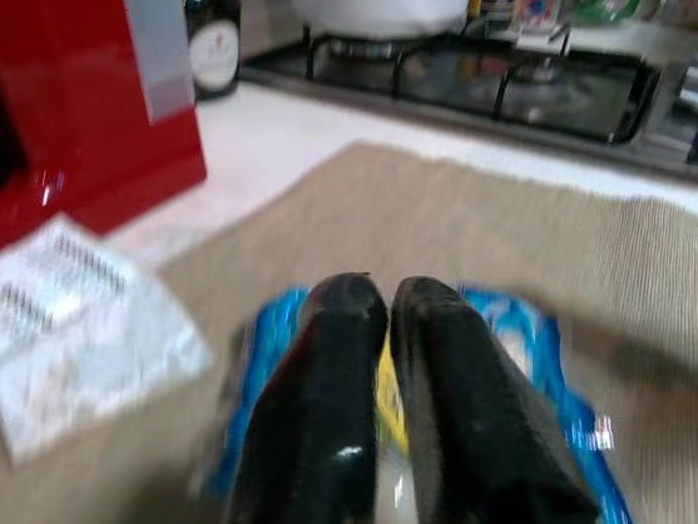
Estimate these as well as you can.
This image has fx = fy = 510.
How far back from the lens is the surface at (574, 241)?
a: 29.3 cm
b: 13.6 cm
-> a: 29.3 cm
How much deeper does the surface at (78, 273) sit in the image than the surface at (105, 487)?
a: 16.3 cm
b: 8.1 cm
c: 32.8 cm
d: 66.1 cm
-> b: 8.1 cm
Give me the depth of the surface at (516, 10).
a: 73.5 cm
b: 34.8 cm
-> a: 73.5 cm
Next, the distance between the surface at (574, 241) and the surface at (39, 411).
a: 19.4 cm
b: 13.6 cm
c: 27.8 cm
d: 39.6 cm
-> c: 27.8 cm
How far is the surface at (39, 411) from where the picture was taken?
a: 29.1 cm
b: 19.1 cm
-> b: 19.1 cm
